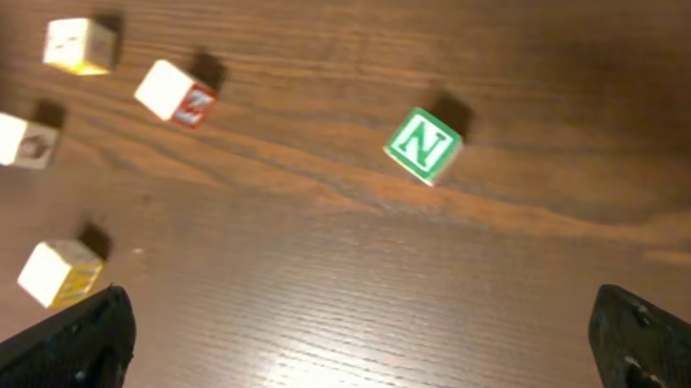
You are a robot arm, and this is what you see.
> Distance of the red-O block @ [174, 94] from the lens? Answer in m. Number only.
0.283
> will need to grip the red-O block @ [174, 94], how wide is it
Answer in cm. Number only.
4.2
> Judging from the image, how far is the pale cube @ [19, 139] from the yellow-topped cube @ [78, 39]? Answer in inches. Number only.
3.1
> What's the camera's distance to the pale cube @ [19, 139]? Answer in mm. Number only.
310
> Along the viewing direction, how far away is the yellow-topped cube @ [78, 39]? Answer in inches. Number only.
12.2
